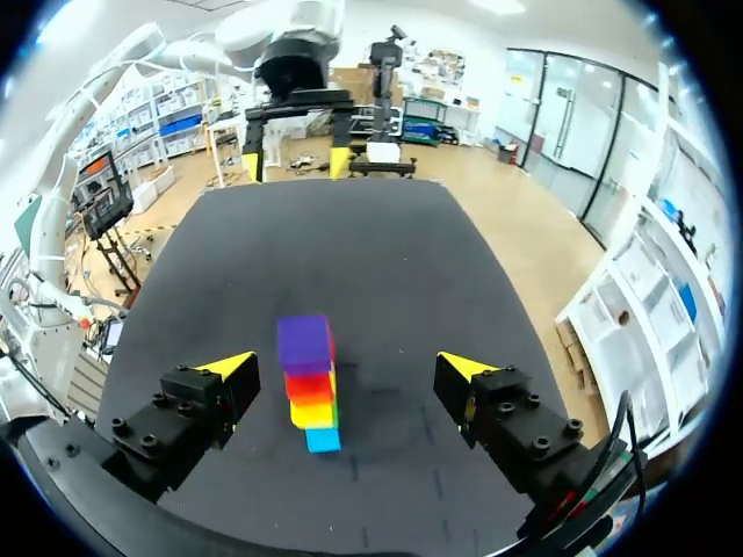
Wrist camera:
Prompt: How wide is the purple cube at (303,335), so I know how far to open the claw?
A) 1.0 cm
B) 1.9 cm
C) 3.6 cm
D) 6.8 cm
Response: C

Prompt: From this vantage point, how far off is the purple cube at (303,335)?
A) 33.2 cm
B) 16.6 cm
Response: B

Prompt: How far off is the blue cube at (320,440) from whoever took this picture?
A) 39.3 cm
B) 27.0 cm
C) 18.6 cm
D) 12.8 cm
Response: C

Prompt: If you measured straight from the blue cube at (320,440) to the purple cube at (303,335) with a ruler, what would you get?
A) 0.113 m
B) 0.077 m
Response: A

